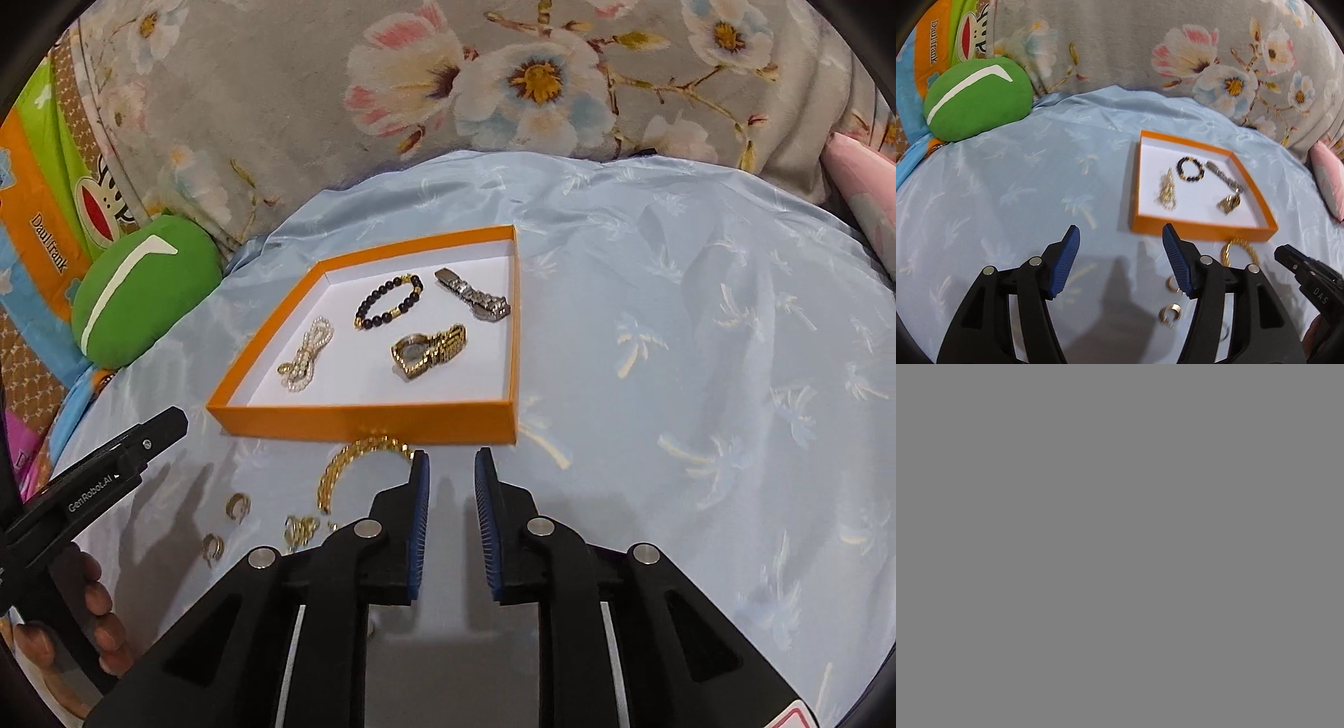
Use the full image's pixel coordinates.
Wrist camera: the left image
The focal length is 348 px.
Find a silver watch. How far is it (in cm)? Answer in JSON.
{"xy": [475, 294], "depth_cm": 25.5}
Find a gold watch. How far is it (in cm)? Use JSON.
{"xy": [429, 350], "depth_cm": 21.6}
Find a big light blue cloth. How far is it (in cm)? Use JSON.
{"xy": [701, 348], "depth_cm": 17.2}
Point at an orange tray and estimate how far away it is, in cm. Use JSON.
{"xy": [364, 419], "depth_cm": 16.9}
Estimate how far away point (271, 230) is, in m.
0.525
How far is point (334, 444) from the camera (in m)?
0.190
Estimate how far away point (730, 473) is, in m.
0.116
